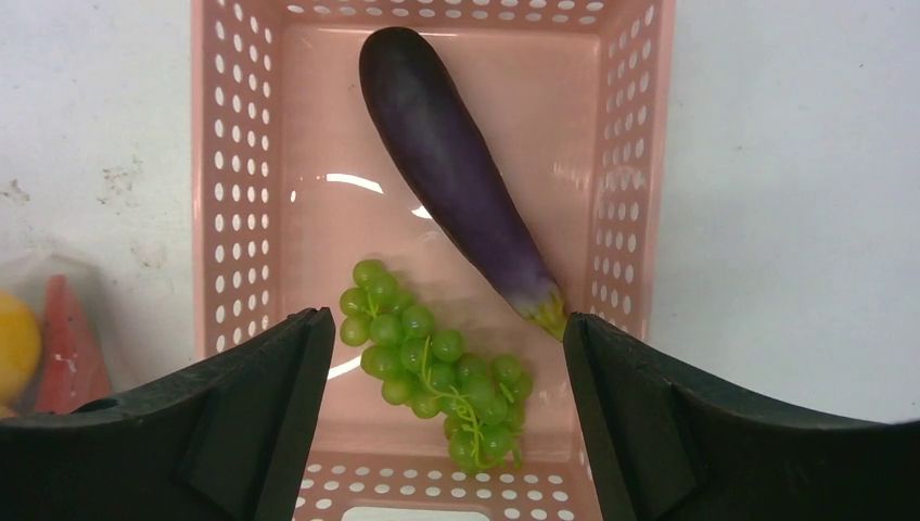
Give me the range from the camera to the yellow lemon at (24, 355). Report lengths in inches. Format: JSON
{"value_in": 9.7}
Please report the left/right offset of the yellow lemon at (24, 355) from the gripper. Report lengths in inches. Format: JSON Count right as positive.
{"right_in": -8.9}
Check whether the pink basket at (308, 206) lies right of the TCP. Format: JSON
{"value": false}
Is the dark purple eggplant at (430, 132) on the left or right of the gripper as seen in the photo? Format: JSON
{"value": "left"}
